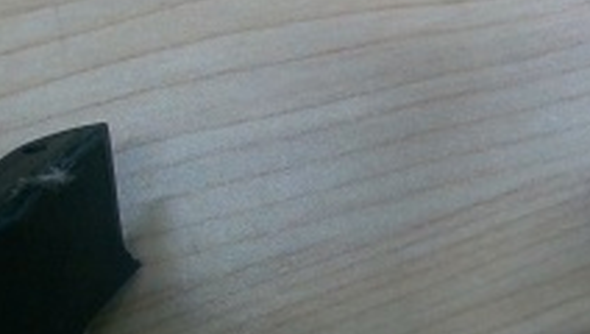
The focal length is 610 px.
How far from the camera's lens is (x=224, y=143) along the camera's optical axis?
0.356ft

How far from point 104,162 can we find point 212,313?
3.0 centimetres

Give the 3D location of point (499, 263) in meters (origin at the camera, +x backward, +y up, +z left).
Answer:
(-0.097, -0.016, -0.033)

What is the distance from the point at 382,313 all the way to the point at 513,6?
6.4 cm

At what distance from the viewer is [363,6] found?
11.6 cm

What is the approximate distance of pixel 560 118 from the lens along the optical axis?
0.343 ft

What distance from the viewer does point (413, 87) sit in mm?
109

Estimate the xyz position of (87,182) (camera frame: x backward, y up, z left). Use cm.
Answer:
(-8.1, -0.2, 2.6)

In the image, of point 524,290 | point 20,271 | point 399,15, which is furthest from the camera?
point 399,15

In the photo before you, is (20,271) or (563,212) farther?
(563,212)

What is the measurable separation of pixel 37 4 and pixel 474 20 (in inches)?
3.38

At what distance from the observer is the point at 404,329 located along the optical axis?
94 mm

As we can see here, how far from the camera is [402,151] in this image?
0.105m

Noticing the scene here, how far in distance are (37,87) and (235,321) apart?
57 millimetres

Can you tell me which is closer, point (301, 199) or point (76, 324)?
point (76, 324)

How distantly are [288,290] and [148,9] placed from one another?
0.061m

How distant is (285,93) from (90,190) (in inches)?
1.66

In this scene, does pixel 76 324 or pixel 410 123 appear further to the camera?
pixel 410 123

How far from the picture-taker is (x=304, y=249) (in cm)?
10.1

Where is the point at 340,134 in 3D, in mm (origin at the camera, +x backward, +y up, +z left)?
(-107, 6, -8)

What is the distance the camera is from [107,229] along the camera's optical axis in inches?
3.35

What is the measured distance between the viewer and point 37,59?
0.118 m

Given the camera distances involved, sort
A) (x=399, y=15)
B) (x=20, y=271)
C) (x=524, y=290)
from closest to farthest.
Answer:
(x=20, y=271) → (x=524, y=290) → (x=399, y=15)
